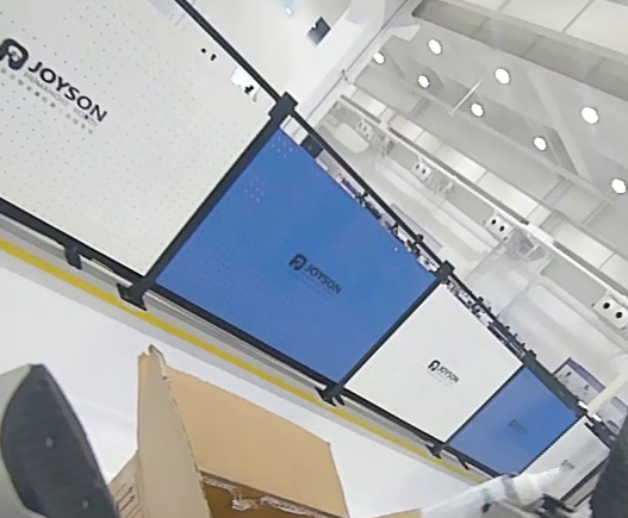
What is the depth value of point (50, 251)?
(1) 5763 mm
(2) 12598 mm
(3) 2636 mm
3
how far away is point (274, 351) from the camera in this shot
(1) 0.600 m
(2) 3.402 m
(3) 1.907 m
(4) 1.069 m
2
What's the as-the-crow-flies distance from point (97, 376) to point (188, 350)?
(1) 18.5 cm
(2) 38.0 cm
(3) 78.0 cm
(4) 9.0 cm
3
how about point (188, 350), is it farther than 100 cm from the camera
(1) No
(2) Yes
2
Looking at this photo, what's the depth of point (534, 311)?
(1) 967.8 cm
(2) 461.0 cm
1
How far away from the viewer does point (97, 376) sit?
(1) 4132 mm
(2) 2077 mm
2
